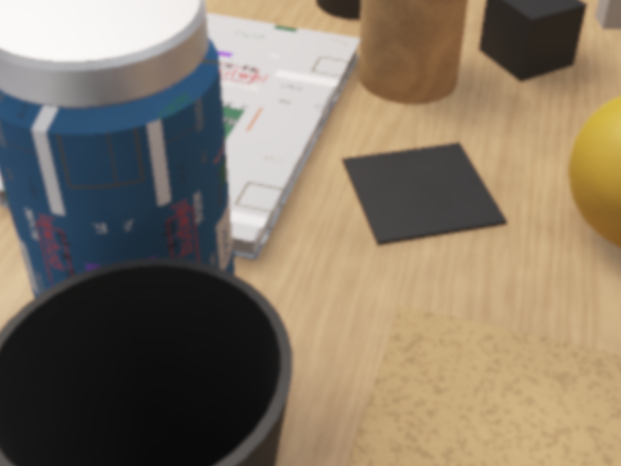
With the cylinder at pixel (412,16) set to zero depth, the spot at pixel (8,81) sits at -19.8 centimetres.
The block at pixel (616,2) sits 51.6 centimetres from the camera.
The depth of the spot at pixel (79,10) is 24.3 centimetres.
